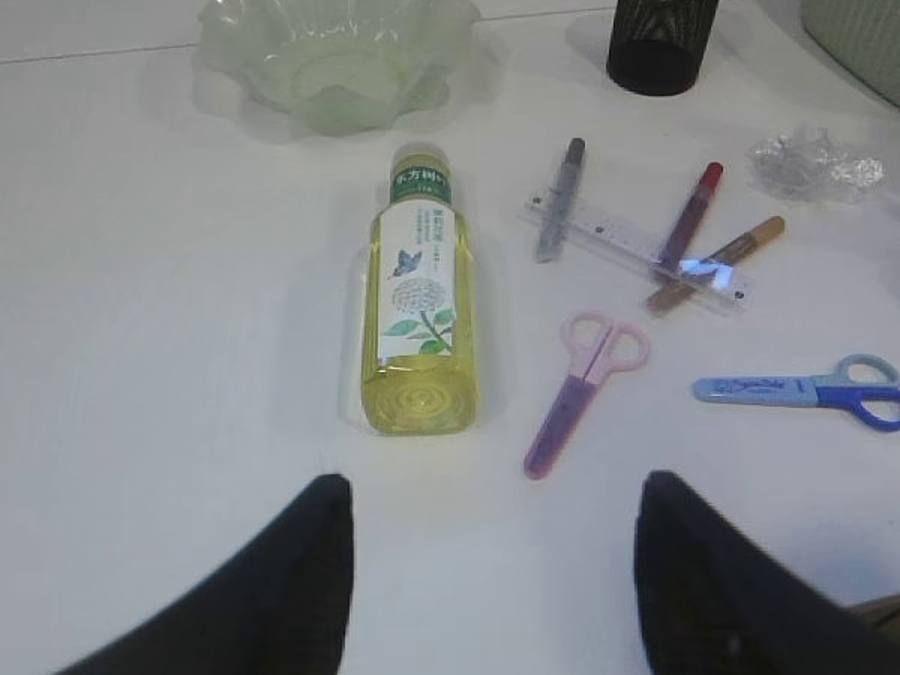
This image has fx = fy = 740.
Lining my fingers up with the yellow-green bottle takes a sideways move of 1.4 inches left.
Lining my fingers up with the pink scissors takes a sideways move of 2.5 inches right.
The gripper's remaining advance to be level with the yellow-green bottle is 10.1 inches.
The gripper's remaining advance to be level with the pink scissors is 12.1 inches.
